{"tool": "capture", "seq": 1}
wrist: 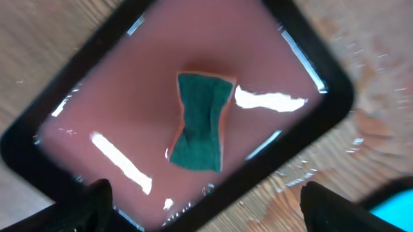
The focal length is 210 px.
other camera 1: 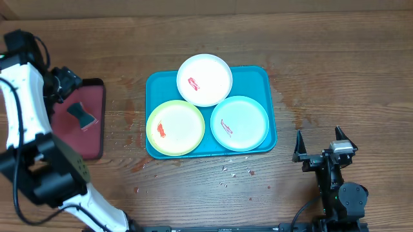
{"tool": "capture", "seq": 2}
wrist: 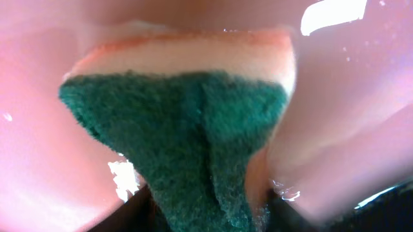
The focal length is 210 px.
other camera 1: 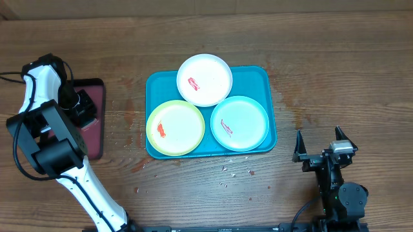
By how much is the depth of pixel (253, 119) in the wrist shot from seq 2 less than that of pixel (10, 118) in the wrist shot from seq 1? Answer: 15.7 centimetres
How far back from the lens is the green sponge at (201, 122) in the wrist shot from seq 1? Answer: 18.9 centimetres
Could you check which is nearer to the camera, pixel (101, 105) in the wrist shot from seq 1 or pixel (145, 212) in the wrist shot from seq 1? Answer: Pixel (101, 105) in the wrist shot from seq 1
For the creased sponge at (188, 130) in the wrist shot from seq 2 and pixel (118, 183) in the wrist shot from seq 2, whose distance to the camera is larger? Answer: Pixel (118, 183) in the wrist shot from seq 2
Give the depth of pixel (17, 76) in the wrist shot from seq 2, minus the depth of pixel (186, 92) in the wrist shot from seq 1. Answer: -11.3 centimetres
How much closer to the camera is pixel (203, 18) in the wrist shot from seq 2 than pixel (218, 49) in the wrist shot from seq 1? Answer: 13.6 centimetres
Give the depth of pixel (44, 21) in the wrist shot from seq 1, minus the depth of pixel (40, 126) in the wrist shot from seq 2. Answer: 11.0 centimetres
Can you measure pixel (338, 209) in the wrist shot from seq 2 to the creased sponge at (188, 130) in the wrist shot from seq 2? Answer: 8.1 centimetres
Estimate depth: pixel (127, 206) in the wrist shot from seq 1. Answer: 23.7 centimetres
